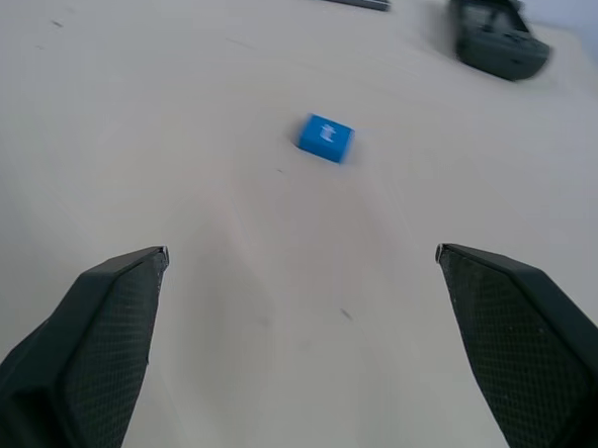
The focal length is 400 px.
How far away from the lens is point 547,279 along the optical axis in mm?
73

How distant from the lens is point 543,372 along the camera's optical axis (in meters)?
0.065

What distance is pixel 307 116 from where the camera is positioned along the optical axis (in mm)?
286

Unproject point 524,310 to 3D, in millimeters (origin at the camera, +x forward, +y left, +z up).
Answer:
(69, -39, -15)

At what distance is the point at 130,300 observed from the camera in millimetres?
76

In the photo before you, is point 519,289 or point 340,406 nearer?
point 519,289

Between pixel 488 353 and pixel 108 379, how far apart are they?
0.072 m

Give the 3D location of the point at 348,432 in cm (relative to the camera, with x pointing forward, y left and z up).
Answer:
(14.3, -1.8, -7.5)

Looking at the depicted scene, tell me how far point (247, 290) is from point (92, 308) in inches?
4.47

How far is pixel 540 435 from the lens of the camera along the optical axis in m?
0.065

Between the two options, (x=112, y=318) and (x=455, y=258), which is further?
(x=455, y=258)

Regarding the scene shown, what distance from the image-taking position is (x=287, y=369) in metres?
0.156

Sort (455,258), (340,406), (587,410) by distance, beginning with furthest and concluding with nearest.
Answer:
(340,406) > (455,258) > (587,410)

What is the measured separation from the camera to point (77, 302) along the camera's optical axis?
6.5 centimetres

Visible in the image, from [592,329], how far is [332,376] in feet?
0.359

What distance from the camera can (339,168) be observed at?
0.253 meters

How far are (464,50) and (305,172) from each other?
0.279 meters

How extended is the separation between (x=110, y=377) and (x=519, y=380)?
7.1cm

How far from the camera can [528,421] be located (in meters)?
0.068

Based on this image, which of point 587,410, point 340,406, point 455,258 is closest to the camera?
point 587,410

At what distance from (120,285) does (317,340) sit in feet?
0.358

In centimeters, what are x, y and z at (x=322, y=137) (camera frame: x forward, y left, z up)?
(25.1, -1.4, 5.4)
